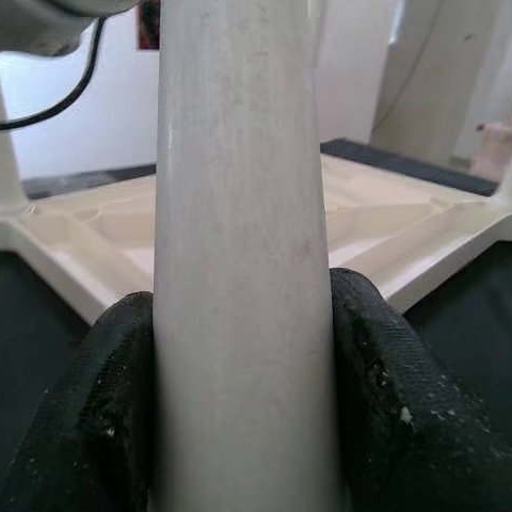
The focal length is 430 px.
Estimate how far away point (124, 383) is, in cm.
6.4
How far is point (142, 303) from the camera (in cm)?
8.6
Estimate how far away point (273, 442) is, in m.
0.066
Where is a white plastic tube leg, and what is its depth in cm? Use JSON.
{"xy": [241, 308], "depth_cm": 7.1}
